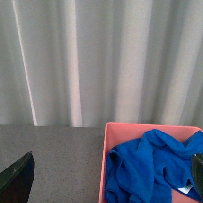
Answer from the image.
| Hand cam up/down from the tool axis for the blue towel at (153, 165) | Down |
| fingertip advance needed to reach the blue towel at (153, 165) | 23.8 cm |
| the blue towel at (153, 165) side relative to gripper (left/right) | Right |
